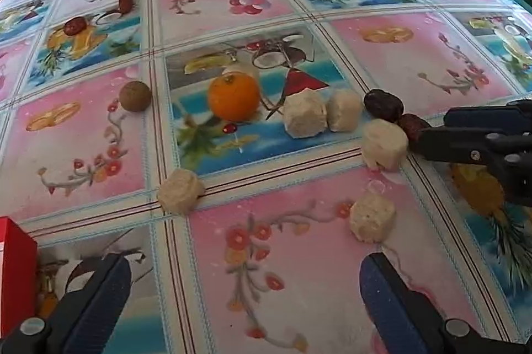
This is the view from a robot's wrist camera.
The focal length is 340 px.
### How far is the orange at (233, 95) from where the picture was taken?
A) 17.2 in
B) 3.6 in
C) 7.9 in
C

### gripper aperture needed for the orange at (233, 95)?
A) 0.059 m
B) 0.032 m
B

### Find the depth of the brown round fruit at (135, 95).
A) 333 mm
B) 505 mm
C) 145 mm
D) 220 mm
D

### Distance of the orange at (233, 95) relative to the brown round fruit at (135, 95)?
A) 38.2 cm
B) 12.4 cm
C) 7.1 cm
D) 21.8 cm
C

